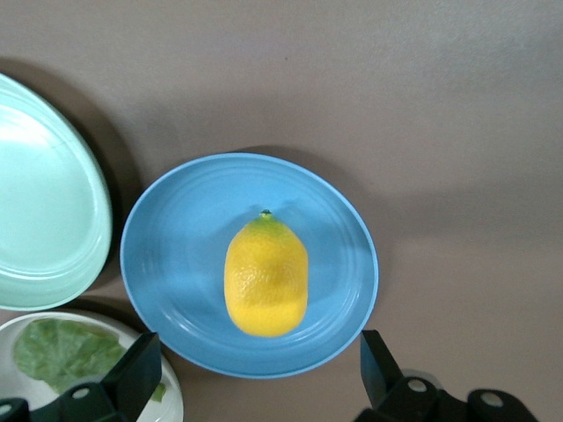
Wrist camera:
> If I flick the blue plate near (182, 224) sideways toward whichever left-or-right border of the image is closest, does it go left or right?
left
> Should the camera swing left or right to carry the mint-green plate near (55, 208) away from the centre of the view?
right
